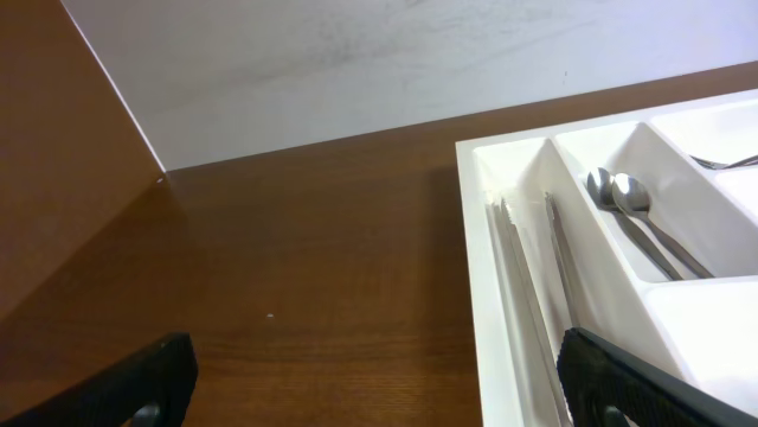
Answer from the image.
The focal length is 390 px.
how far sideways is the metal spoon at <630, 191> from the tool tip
Right 22.4 centimeters.
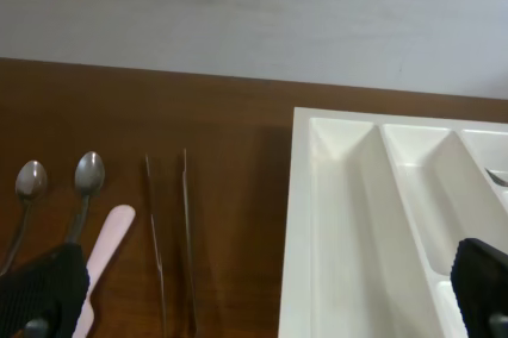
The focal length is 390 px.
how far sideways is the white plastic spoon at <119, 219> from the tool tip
Left 13.3 centimeters.
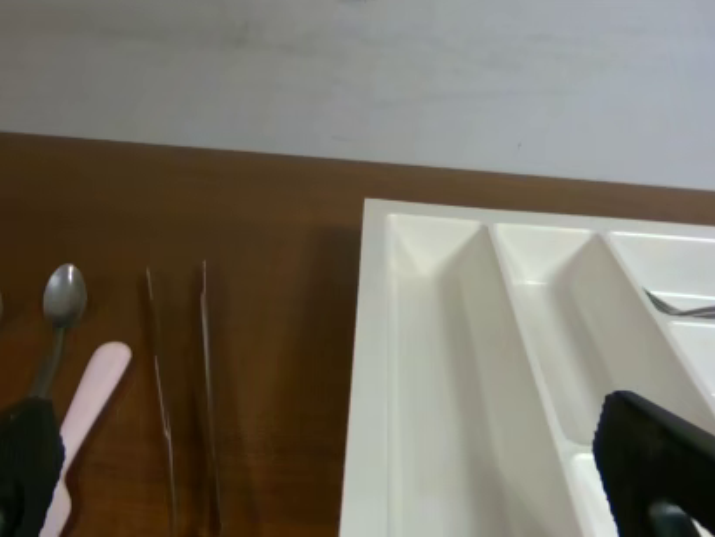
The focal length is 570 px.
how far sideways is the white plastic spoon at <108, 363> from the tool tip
Left 13.3 centimeters.
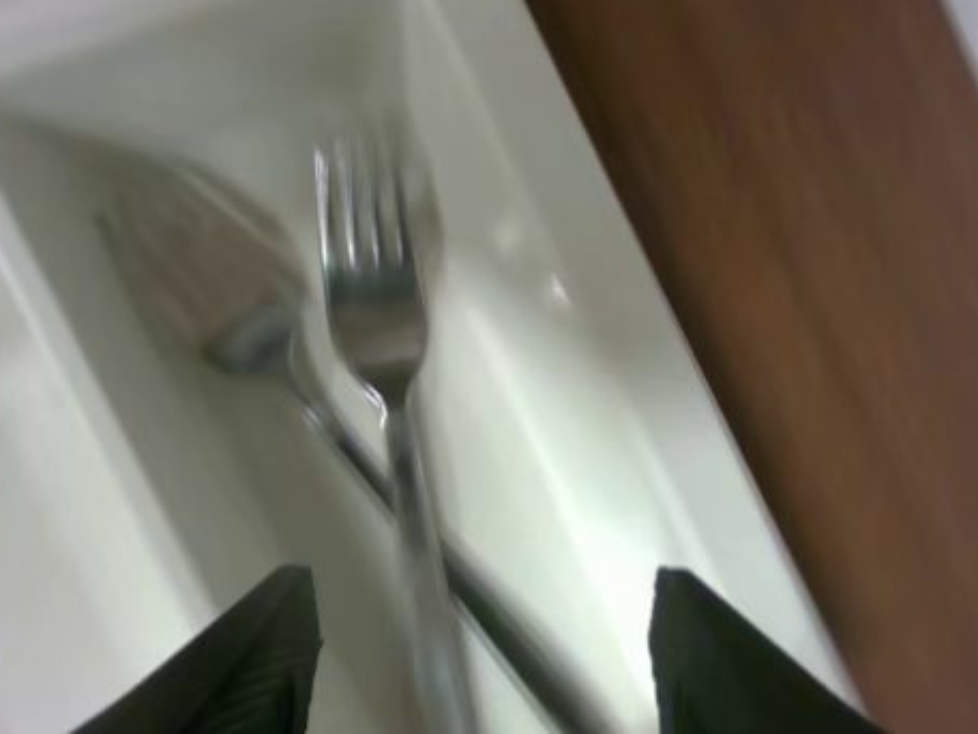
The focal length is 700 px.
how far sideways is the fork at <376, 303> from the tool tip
Left 2.8 centimeters.
